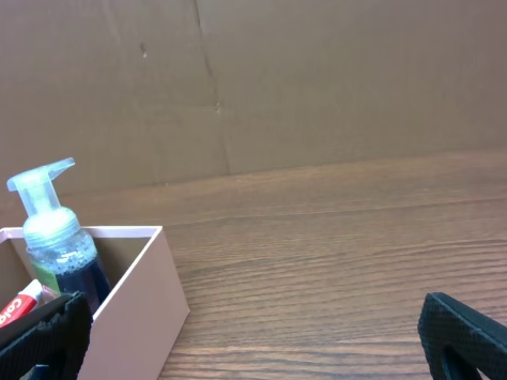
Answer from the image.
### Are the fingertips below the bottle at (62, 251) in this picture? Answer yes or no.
yes

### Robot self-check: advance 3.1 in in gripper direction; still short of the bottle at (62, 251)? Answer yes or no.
yes

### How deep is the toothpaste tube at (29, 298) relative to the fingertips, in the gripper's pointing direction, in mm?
186

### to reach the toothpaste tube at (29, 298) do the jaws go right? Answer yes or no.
no

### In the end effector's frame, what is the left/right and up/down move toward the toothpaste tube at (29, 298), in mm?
216 to the left, then 167 down

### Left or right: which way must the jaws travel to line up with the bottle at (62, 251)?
left

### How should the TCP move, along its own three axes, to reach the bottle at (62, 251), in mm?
154 to the left, then 94 down, then 161 forward

